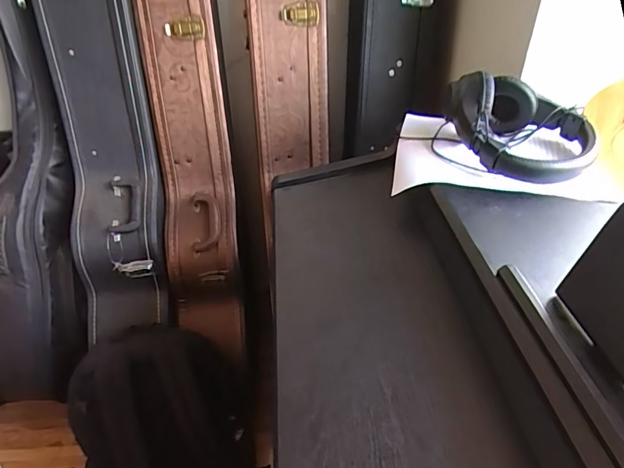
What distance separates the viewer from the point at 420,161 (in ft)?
1.992

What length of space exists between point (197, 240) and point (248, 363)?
1.159 ft

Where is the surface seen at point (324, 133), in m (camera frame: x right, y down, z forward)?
(0.029, -0.234, 1.034)

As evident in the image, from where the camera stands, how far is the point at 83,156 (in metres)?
0.984

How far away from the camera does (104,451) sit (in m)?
0.918

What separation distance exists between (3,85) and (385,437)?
1183 millimetres

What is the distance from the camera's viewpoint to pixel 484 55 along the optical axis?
1.085 metres

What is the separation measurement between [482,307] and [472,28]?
2.717 ft

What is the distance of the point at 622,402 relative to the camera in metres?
0.301

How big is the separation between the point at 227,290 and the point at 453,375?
27.96 inches

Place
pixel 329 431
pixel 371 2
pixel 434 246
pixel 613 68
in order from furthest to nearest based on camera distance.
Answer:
pixel 371 2 → pixel 613 68 → pixel 434 246 → pixel 329 431

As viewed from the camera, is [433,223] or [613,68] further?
[613,68]

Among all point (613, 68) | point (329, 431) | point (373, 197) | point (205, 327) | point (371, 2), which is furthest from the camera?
point (205, 327)

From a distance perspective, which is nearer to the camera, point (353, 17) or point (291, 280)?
point (291, 280)

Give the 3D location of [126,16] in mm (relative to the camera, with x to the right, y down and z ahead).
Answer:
(-377, -443, 908)

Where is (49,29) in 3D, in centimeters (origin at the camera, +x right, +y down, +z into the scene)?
(-53.1, -41.4, 90.0)

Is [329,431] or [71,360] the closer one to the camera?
[329,431]

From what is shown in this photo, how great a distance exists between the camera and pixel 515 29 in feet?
3.512

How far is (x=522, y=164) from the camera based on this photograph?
0.535m

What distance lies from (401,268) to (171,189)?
0.679 metres

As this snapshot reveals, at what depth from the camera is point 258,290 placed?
1.035 metres

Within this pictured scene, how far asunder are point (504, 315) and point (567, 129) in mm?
360

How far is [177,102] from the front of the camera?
3.230 ft
